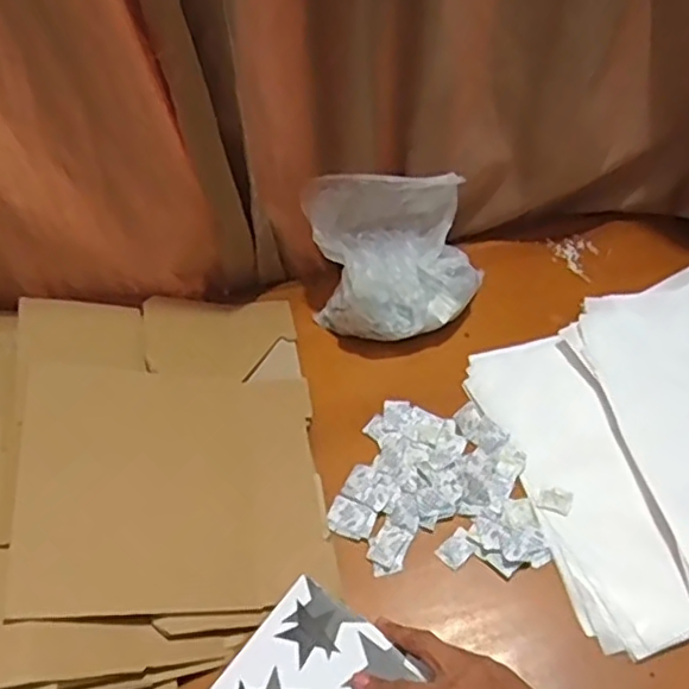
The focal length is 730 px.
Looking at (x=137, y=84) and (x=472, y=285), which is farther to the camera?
(x=472, y=285)

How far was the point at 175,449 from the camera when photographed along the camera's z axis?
79.5 centimetres

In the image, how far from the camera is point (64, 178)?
2.507 ft

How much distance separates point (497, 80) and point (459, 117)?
0.061m

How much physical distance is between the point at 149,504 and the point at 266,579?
14.2cm

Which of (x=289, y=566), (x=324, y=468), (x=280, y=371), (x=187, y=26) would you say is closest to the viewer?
(x=187, y=26)

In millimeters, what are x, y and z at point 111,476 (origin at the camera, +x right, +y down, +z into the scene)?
(-240, 136, 754)

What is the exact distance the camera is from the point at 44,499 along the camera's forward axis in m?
0.713

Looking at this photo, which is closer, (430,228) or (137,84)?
(137,84)

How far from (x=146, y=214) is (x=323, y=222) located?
0.686ft

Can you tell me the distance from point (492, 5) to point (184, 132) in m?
0.345

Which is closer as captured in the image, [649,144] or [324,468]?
[324,468]

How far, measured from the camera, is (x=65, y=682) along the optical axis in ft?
2.080

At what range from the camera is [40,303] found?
33.69 inches

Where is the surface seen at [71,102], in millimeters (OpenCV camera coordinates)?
(-260, -231, 699)

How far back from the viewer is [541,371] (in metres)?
0.875

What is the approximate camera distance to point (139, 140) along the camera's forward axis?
2.473ft

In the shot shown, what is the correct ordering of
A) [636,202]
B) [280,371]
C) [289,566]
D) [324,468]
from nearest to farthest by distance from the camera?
[289,566] < [324,468] < [280,371] < [636,202]

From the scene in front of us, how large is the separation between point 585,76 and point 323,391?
474 mm

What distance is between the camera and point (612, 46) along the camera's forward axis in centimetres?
80.9

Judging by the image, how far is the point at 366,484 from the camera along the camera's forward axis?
0.800 m

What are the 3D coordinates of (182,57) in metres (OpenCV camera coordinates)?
(-0.152, -0.269, 0.687)

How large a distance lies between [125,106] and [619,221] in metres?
0.678
